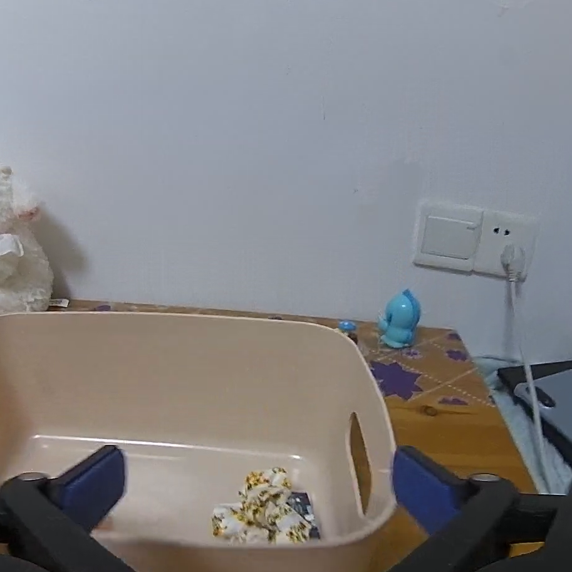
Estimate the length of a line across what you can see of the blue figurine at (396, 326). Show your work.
True size ~ 7.7 cm
Edges: (391, 348), (407, 289)
Size in pixels = sqrt((407 - 391)**2 + (348 - 289)**2) = 61 px
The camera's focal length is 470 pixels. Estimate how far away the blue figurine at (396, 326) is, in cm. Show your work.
Depth = focal length * true size / size in pixels = 470 * 7.7 / 61 = 59.3 cm
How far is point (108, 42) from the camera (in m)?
0.501
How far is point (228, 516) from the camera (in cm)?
29.8
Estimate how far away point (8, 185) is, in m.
0.521
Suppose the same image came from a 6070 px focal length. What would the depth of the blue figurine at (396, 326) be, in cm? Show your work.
Depth = focal length * true size / size in pixels = 6070 * 7.7 / 61 = 766.2 cm
